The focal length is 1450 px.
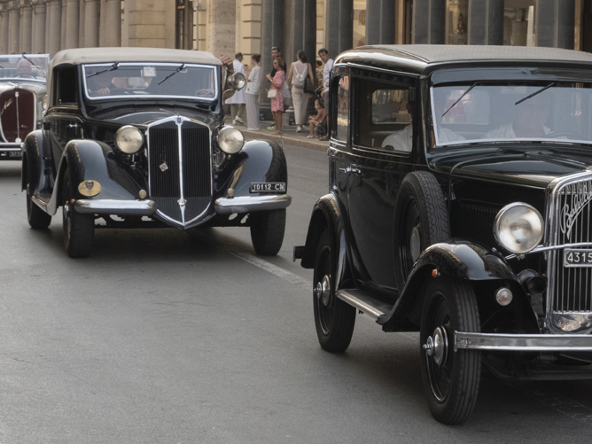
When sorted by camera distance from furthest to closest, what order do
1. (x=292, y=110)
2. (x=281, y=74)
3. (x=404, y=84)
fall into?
(x=292, y=110) > (x=281, y=74) > (x=404, y=84)

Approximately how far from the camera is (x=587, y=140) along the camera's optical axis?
24.0 ft

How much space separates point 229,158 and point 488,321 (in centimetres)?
609

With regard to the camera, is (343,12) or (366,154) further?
(343,12)

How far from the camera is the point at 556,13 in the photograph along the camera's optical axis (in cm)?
2251

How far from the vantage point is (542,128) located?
23.9 feet

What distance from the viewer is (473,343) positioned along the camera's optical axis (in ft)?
20.1

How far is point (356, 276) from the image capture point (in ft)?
25.9

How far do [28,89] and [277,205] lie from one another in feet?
32.2

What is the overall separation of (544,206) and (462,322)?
66cm

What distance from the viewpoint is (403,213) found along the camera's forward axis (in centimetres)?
720

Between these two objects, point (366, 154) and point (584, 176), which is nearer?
point (584, 176)

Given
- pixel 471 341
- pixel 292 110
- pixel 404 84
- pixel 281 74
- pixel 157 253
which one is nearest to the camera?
pixel 471 341

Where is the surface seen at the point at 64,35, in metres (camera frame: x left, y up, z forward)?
(9.55, 7.72, 60.06)

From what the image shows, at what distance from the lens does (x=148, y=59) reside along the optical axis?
13.5m

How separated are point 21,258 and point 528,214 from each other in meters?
6.55

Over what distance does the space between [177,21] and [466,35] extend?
61.9 feet

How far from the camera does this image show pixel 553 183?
20.9ft

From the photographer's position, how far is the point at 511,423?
21.3 ft

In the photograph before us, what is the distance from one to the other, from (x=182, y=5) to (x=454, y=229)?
42.6 meters

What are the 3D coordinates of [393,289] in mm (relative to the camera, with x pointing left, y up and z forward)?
(-496, -344, 7384)

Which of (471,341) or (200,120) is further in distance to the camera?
(200,120)

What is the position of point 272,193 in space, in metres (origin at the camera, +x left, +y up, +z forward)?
(0.20, 0.24, 12.31)
